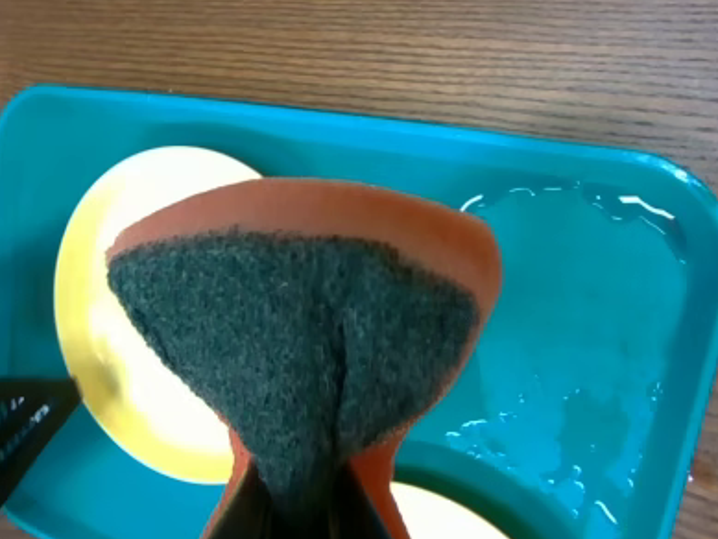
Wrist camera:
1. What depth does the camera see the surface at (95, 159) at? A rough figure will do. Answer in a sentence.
I'd say 356 millimeters.
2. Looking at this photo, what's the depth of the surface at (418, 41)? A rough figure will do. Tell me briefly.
Roughly 287 millimeters from the viewpoint.
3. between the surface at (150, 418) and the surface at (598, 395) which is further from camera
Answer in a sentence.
The surface at (150, 418) is deeper.
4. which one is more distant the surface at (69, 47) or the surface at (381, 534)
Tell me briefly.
the surface at (69, 47)
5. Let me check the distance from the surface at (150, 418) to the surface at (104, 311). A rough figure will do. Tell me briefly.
Around 73 millimeters.
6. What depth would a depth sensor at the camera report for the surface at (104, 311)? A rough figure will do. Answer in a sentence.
Its depth is about 365 millimeters.
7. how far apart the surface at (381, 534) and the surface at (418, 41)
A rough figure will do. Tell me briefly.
Looks like 260 millimeters.
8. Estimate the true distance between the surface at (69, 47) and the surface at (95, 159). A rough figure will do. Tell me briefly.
Looks like 73 millimeters.
